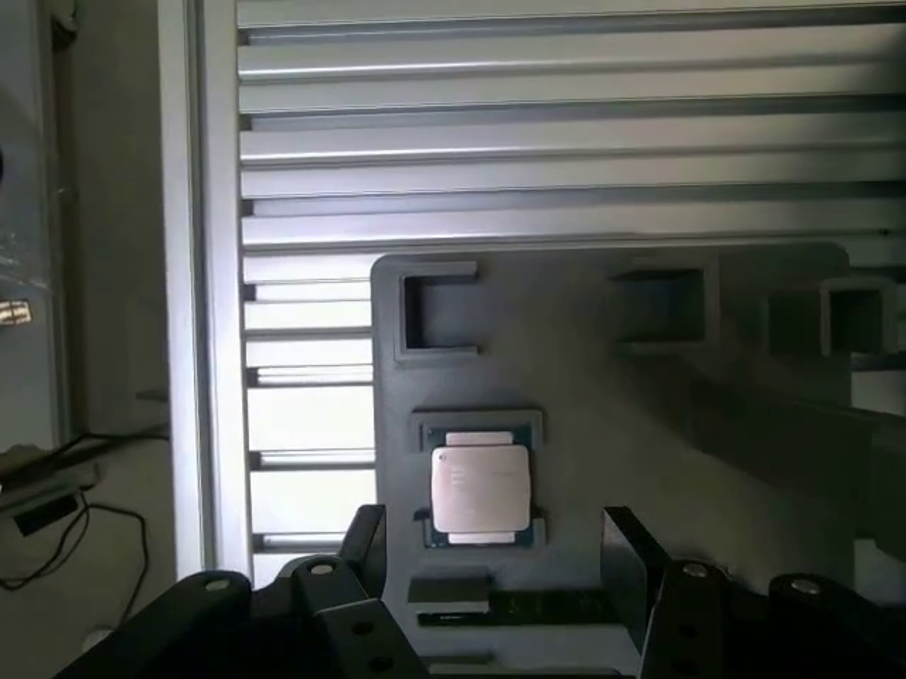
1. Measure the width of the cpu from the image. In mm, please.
approximately 42 mm
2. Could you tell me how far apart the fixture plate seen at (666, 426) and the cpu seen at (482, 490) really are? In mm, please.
approximately 88 mm
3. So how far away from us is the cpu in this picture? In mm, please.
approximately 235 mm
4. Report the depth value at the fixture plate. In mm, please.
approximately 249 mm
